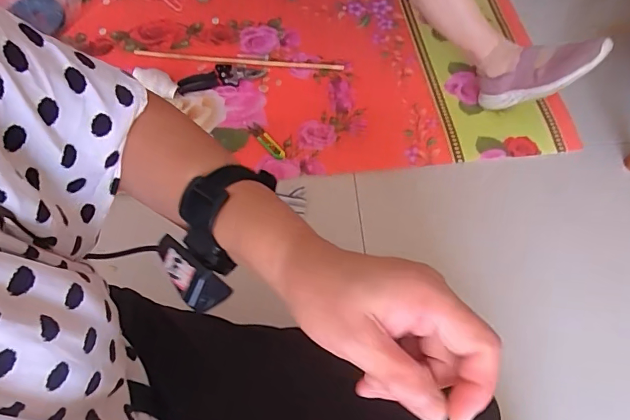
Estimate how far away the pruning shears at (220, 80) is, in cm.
103.8
